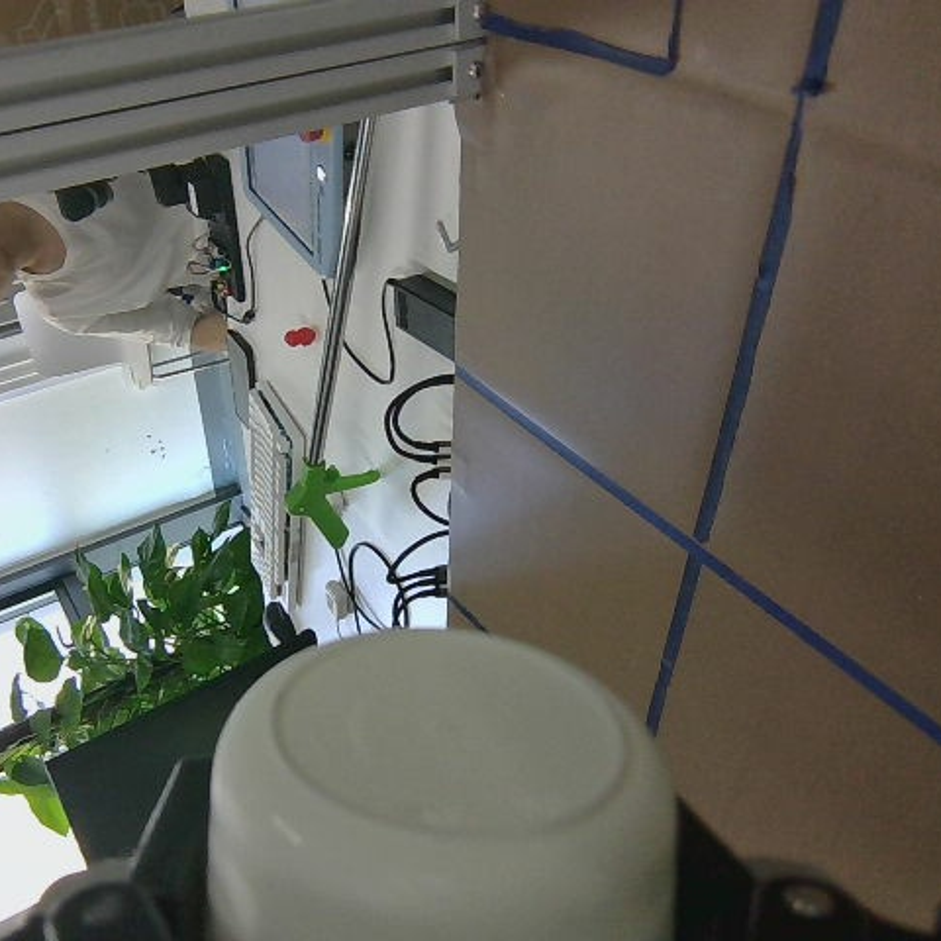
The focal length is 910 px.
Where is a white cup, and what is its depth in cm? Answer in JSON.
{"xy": [444, 785], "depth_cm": 10.5}
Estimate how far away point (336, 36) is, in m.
0.48
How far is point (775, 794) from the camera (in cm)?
53.9
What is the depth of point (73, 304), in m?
1.62
